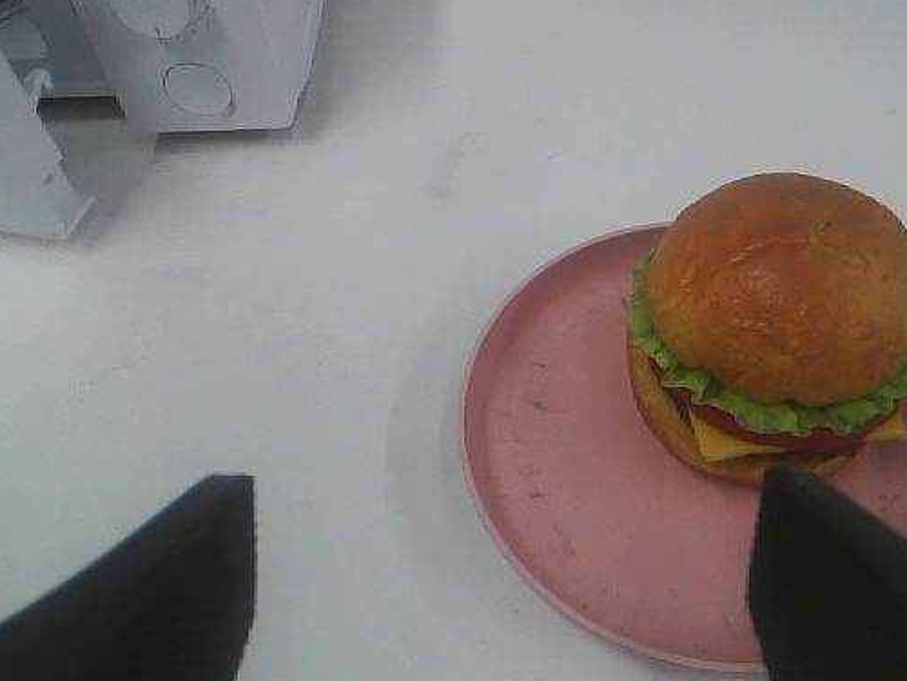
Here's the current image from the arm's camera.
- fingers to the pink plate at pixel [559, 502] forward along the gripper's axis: 0.222 metres
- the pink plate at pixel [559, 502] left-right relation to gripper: Right
